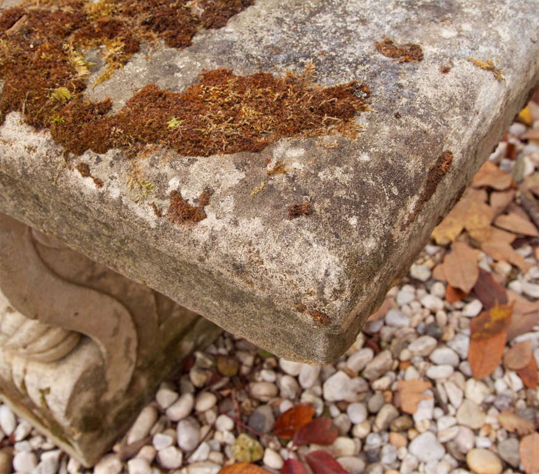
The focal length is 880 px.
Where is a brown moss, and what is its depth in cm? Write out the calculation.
Pixel: (431, 183)
Edges: (403, 228), (449, 151)
Size in the image = sqrt((449 - 403)^2 + (228 - 151)^2) = 90 px
Physical size ≈ 9.0 cm
Distance from the camera = focal length * physical size / size in the image = 880 * 9.0 / 90 = 88.0 cm
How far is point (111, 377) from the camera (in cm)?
127.4
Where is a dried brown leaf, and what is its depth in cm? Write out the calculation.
Pixel: (461, 266)
Edges: (459, 242), (464, 292)
Size in the image = sqrt((464 - 459)^2 + (292 - 242)^2) = 50 px
Physical size ≈ 8.5 cm
Distance from the camera = focal length * physical size / size in the image = 880 * 8.5 / 50 = 149.6 cm
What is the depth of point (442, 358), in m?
1.367
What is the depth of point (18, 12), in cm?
102.3
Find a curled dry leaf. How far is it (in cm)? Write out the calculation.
Pixel: (488, 339)
Edges: (477, 378), (498, 305)
Size in the image = sqrt((498 - 477)^2 + (378 - 305)^2) = 76 px
Physical size ≈ 11.6 cm
Distance from the camera = focal length * physical size / size in the image = 880 * 11.6 / 76 = 134.3 cm
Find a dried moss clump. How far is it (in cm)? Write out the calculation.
Pixel: (214, 116)
Edges: (51, 131), (364, 103)
Size in the image = sqrt((364 - 51)^2 + (131 - 103)^2) = 314 px
Physical size ≈ 32.3 cm
Distance from the camera = focal length * physical size / size in the image = 880 * 32.3 / 314 = 90.5 cm
